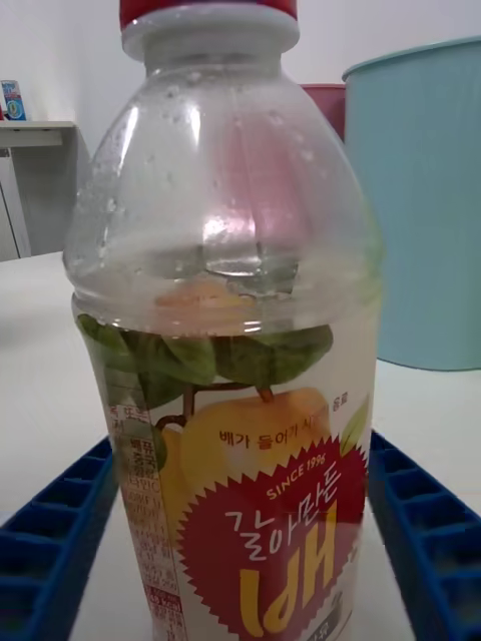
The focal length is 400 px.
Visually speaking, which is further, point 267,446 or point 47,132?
point 47,132

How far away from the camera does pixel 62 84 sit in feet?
4.216

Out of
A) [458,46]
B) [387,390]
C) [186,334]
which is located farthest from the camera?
[387,390]

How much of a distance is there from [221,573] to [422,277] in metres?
0.266

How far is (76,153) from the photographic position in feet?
4.529

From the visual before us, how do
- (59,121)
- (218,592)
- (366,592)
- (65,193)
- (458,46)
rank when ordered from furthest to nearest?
1. (65,193)
2. (59,121)
3. (458,46)
4. (366,592)
5. (218,592)

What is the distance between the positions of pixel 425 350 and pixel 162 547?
279 millimetres

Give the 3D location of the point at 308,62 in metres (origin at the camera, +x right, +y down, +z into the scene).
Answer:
(0.106, -0.387, 0.577)

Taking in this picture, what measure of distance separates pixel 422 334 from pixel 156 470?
0.280 meters

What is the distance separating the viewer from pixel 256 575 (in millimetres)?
82

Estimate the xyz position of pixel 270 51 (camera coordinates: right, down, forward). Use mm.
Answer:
(6, -48, 68)

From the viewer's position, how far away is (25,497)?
0.705 ft

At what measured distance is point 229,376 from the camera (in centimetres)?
6.3

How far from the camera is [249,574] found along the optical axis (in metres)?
0.082

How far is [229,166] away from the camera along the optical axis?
0.065 meters

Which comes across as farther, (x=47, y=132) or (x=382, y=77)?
(x=47, y=132)

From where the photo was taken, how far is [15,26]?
1.413 m

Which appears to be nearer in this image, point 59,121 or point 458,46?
point 458,46

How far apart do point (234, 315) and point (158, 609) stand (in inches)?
3.38

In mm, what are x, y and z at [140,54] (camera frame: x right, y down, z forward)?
(-18, -50, 72)

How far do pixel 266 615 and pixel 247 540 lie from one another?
0.078 ft

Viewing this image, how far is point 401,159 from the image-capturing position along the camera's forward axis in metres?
0.271

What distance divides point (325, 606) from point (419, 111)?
277 millimetres
